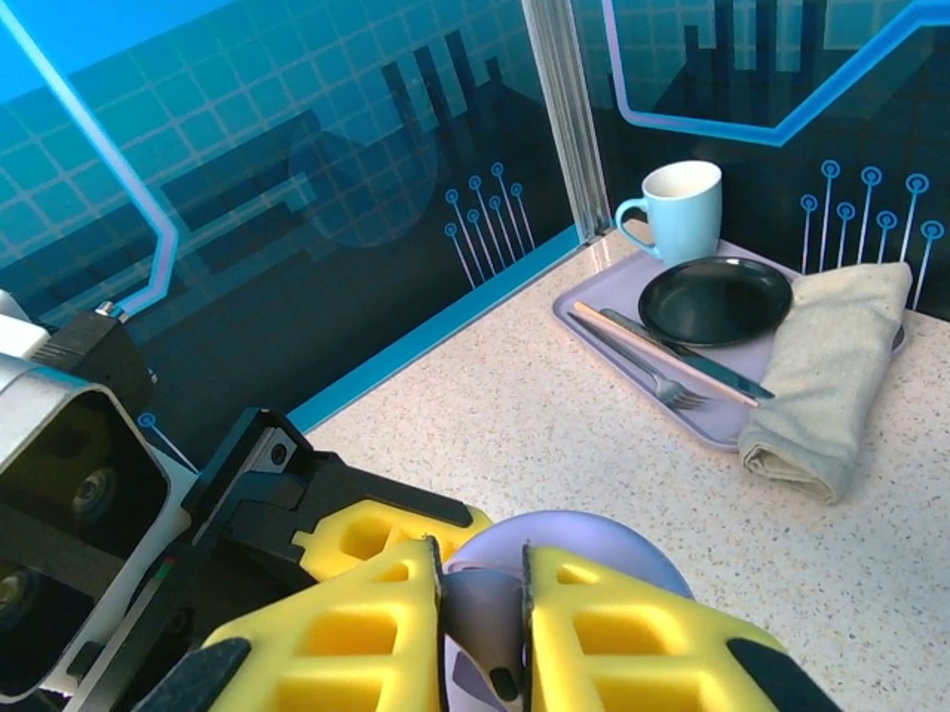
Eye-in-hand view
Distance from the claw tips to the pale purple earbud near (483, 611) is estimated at 0.5 centimeters.
